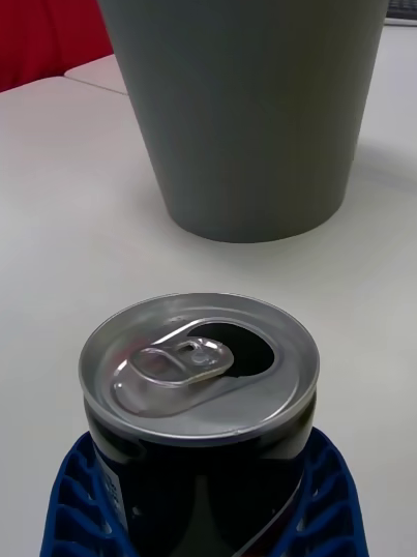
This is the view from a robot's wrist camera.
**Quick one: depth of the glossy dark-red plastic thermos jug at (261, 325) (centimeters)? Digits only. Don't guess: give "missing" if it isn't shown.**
missing

